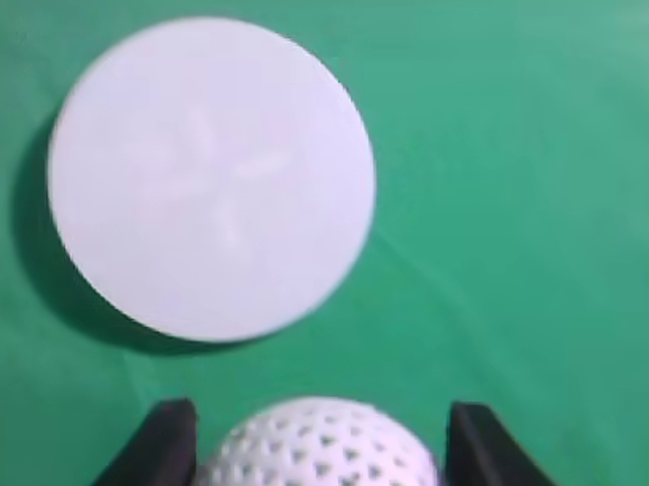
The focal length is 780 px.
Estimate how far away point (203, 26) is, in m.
0.30
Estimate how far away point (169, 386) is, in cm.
28.9
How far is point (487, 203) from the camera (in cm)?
29.1
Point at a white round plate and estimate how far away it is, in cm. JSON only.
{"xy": [211, 179], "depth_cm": 29.3}
